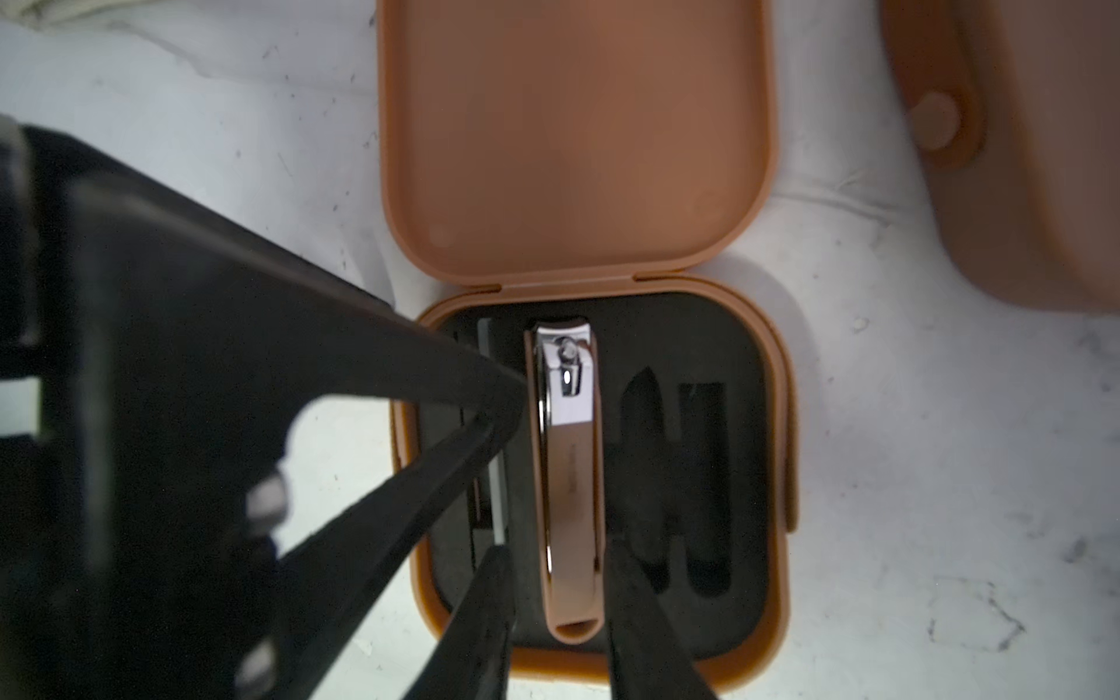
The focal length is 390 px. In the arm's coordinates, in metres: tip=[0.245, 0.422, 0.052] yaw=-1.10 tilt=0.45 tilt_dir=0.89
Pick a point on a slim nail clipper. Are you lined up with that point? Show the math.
Slim nail clipper: at (569, 461)
Where the gripper would land: (563, 542)
Offset right in the image ≈ 0.001 m
Offset up in the image ≈ 0.022 m
Image right, in the arm's axes = (cos(yaw), sin(yaw)) = (cos(-1.10), sin(-1.10)) = (0.454, -0.891)
Image up, in the arm's axes = (-sin(yaw), cos(yaw)) = (0.891, 0.454)
Move = offset right × image right + offset up × image up = 0.001 × (0.454, -0.891) + 0.022 × (0.891, 0.454) = (0.020, 0.009) m
Target = tip + move = (0.245, 0.422) + (0.020, 0.009) = (0.265, 0.431) m
Length of the move = √(0.020² + 0.009²) = 0.022 m
Lined up (within 0.02 m)? 0.022 ≥ 0.02, so no
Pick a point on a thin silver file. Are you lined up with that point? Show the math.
Thin silver file: at (499, 484)
Where the gripper would land: (563, 542)
Offset right in the image ≈ -0.020 m
Offset up in the image ≈ 0.012 m
Image right, in the arm's axes = (cos(yaw), sin(yaw)) = (cos(-1.10), sin(-1.10)) = (0.454, -0.891)
Image up, in the arm's axes = (-sin(yaw), cos(yaw)) = (0.891, 0.454)
Move = offset right × image right + offset up × image up = -0.020 × (0.454, -0.891) + 0.012 × (0.891, 0.454) = (0.002, 0.023) m
Target = tip + move = (0.245, 0.422) + (0.002, 0.023) = (0.247, 0.445) m
Length of the move = √(0.002² + 0.023²) = 0.023 m
Lined up (within 0.02 m)? 0.023 ≥ 0.02, so no
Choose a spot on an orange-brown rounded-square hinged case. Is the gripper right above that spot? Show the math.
Orange-brown rounded-square hinged case: at (780, 461)
Where the gripper would land: (563, 542)
Offset right in the image ≈ 0.055 m
Offset up in the image ≈ 0.022 m
Image right, in the arm's axes = (cos(yaw), sin(yaw)) = (cos(-1.10), sin(-1.10)) = (0.454, -0.891)
Image up, in the arm's axes = (-sin(yaw), cos(yaw)) = (0.891, 0.454)
Move = offset right × image right + offset up × image up = 0.055 × (0.454, -0.891) + 0.022 × (0.891, 0.454) = (0.045, -0.039) m
Target = tip + move = (0.245, 0.422) + (0.045, -0.039) = (0.290, 0.383) m
Length of the move = √(0.045² + (-0.039)²) = 0.060 m
Lined up (within 0.02 m)? 0.060 ≥ 0.02, so no
